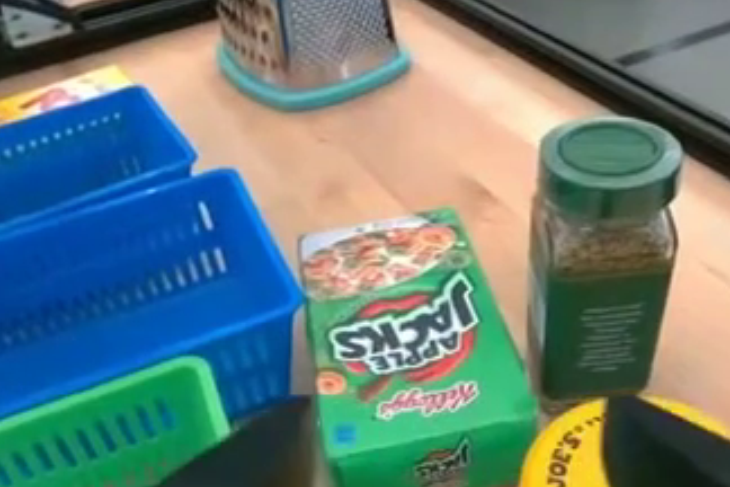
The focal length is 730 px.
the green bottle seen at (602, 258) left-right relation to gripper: right
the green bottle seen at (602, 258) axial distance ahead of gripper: 13 cm
